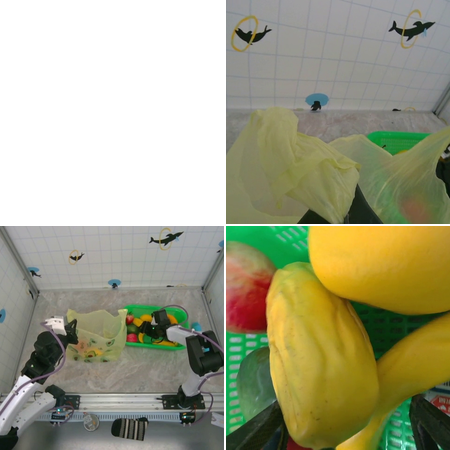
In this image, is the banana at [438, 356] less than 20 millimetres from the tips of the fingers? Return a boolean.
False

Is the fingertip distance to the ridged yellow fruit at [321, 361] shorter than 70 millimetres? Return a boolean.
True

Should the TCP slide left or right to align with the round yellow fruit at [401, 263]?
Right

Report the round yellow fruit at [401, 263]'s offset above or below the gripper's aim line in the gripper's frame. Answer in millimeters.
Up 68 millimetres

